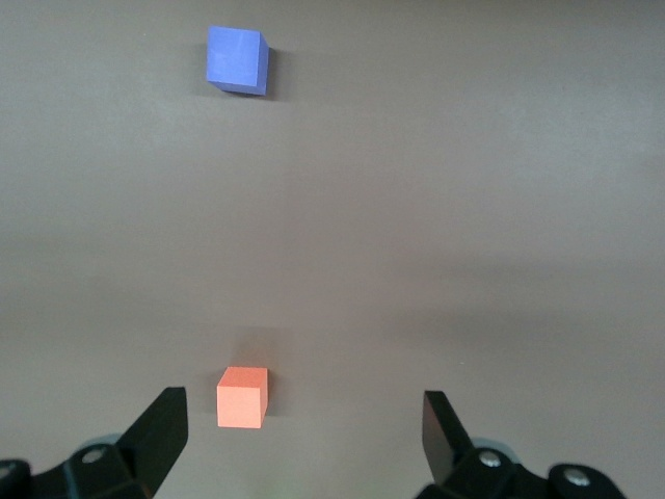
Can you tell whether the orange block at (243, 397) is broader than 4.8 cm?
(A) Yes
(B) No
A
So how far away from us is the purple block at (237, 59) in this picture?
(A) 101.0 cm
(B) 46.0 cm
B
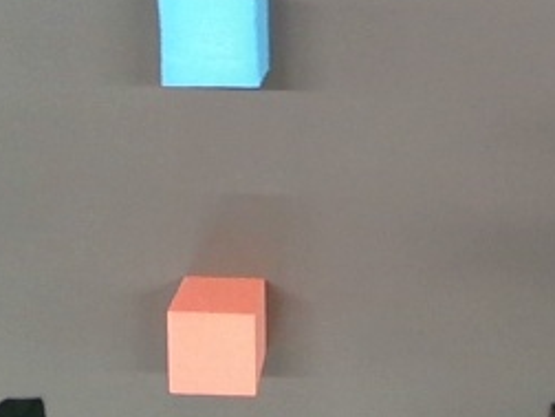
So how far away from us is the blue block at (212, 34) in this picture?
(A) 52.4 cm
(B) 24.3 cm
A
